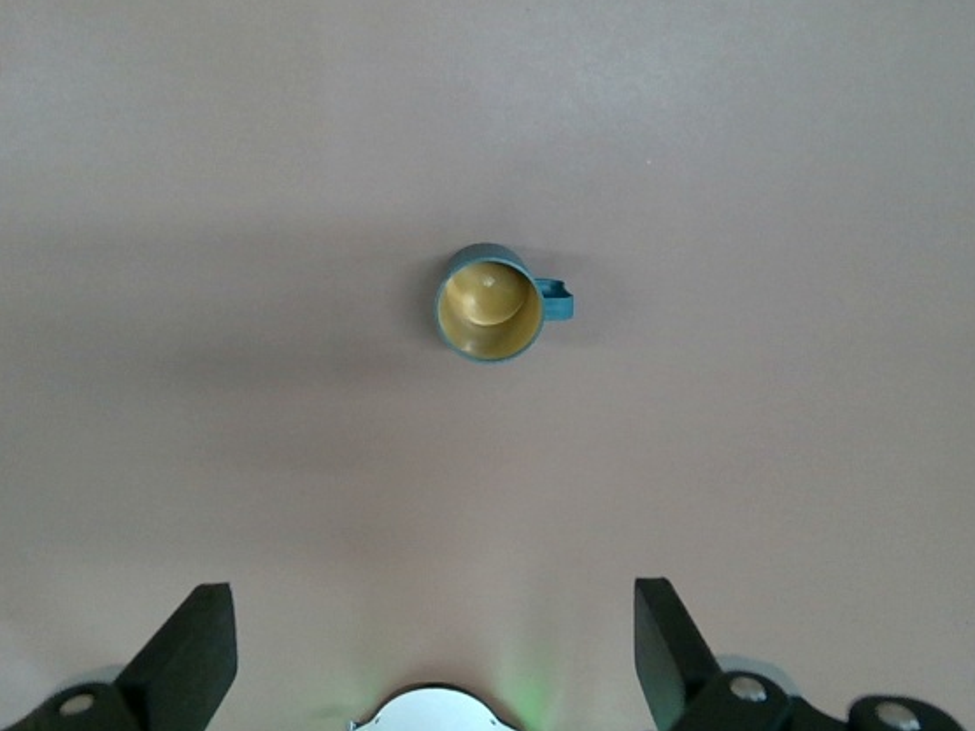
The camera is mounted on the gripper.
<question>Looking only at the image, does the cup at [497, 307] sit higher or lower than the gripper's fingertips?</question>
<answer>Higher</answer>
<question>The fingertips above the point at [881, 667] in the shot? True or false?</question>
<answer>True</answer>
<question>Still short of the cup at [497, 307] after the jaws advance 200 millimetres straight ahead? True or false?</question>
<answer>True</answer>
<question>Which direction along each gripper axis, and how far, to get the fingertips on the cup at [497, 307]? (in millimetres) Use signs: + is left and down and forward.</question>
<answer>-30, -44, 429</answer>
